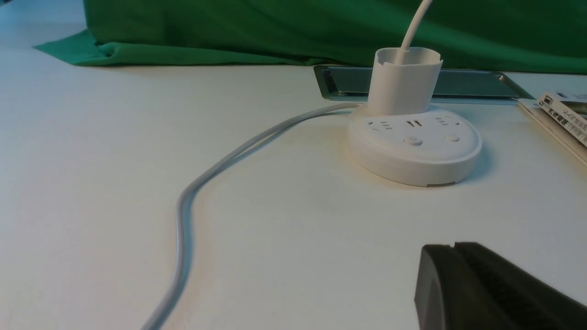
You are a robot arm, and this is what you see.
Depth of the point at (x=154, y=19) from the viewer? (Unit: centimeters) -> 51.1 cm.
Depth of the point at (x=363, y=285) from the viewer? (Unit: centimeters) -> 28.9 cm.
Depth of the point at (x=201, y=242) from the viewer? (Unit: centimeters) -> 31.0 cm.
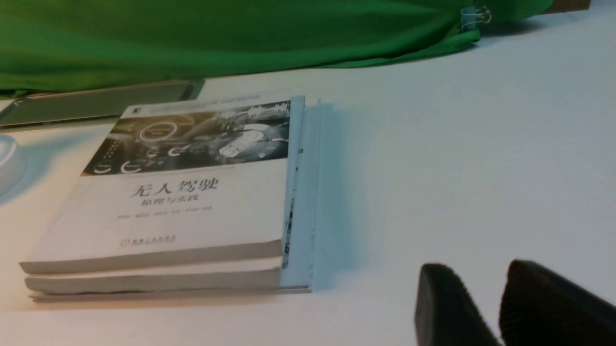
Depth of the point at (x=433, y=107) from the viewer? (Unit: centimeters) -> 43.0 cm.
Depth of the point at (x=586, y=29) from the viewer? (Unit: centimeters) -> 52.5 cm.
Depth of the point at (x=19, y=310) from the viewer? (Unit: centimeters) -> 29.0 cm.
